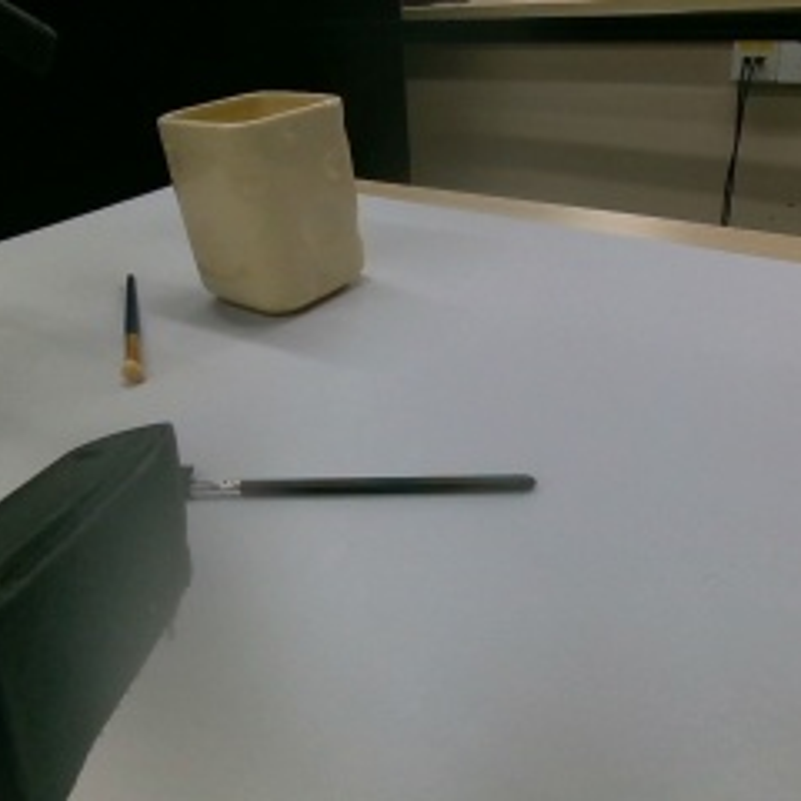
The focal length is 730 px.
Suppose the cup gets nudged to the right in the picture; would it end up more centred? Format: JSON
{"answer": "yes"}
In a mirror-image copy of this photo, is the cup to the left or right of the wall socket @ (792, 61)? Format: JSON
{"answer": "right"}
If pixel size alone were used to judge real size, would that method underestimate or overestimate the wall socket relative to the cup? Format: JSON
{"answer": "underestimate"}
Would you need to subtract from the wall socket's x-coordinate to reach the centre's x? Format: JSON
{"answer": "yes"}
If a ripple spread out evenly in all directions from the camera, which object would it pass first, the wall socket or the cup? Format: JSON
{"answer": "the cup"}
